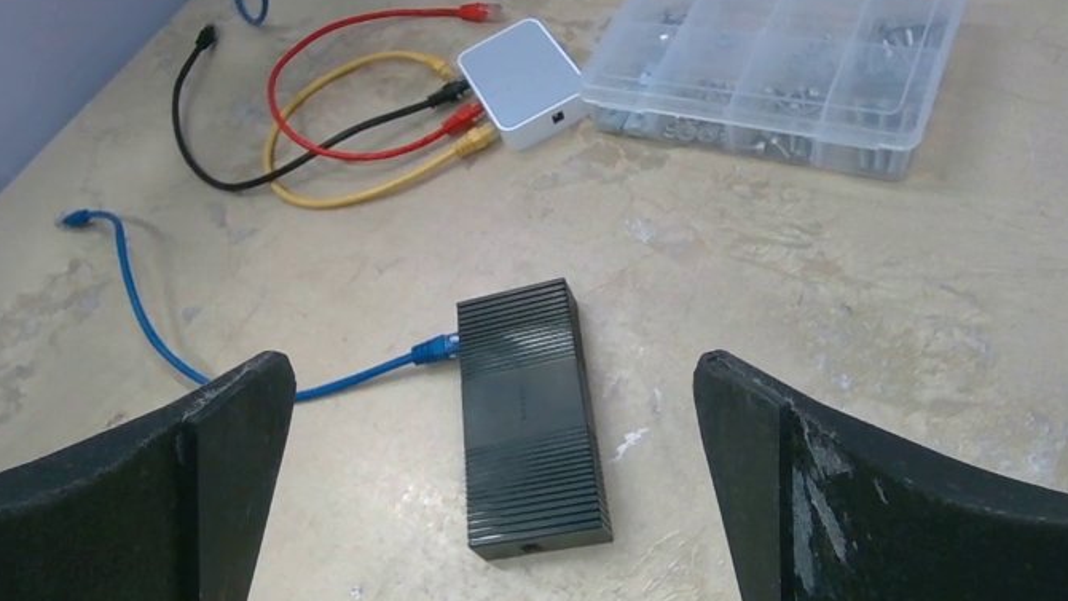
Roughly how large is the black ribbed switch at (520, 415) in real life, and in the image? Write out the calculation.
Actual size ≈ 14.0 cm
Opposite edges: (501, 293), (542, 550)
Size in the image = √((542 - 501)² + (550 - 293)²) = 260 px
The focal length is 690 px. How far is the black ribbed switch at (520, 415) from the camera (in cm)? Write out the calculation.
Depth = focal length · actual size / size in the image = 690 · 14.0 / 260 = 37.2 cm
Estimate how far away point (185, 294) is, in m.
0.521
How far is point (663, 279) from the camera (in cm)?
40.2
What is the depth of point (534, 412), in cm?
35.4
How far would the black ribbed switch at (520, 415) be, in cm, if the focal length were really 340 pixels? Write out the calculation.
Depth = focal length · actual size / size in the image = 340 · 14.0 / 260 = 18.3 cm
